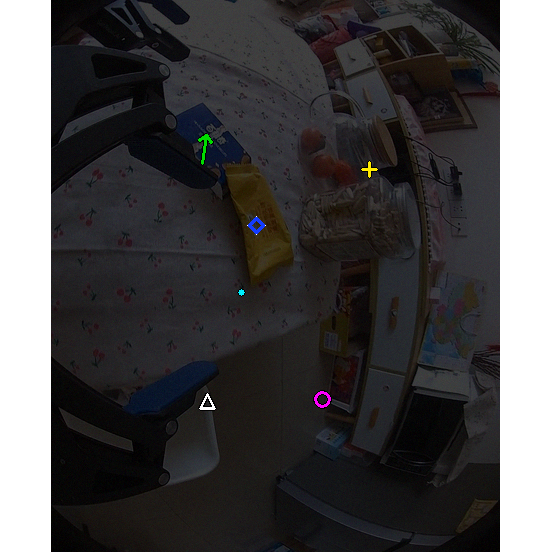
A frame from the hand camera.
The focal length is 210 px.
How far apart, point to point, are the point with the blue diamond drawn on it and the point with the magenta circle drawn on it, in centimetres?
98.9 cm
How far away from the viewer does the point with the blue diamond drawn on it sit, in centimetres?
22.7 cm
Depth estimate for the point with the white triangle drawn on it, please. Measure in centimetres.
25.0 cm
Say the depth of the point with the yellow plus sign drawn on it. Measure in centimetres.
25.9 cm
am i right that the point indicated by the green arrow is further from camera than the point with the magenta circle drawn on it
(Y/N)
N
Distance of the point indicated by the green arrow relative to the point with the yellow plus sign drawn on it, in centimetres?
22.5 cm
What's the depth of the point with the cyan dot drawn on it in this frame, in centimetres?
22.9 cm
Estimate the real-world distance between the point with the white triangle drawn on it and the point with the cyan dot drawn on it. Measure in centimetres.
17.1 cm
